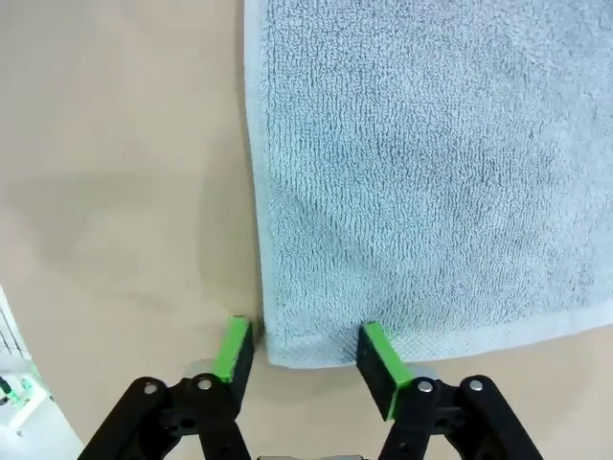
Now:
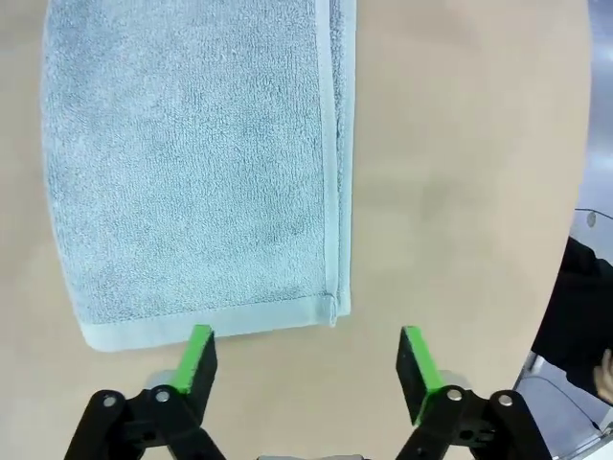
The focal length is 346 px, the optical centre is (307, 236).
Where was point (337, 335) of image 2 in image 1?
out of view
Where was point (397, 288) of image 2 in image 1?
out of view
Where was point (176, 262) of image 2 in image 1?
[579, 245]
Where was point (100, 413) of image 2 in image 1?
on the gripper
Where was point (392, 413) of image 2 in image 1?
out of view
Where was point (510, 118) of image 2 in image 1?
out of view
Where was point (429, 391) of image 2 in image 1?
on the gripper
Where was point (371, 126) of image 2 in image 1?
out of view
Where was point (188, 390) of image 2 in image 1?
on the gripper
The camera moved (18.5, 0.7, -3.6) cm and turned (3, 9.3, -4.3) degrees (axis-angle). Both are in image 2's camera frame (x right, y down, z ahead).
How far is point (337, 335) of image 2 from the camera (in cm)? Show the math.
Match in image 1: out of view, so can't triangulate
Estimated depth ≈ 21.7 cm
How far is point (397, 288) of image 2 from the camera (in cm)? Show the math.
Match in image 1: out of view, so can't triangulate
Estimated depth ≈ 21.3 cm
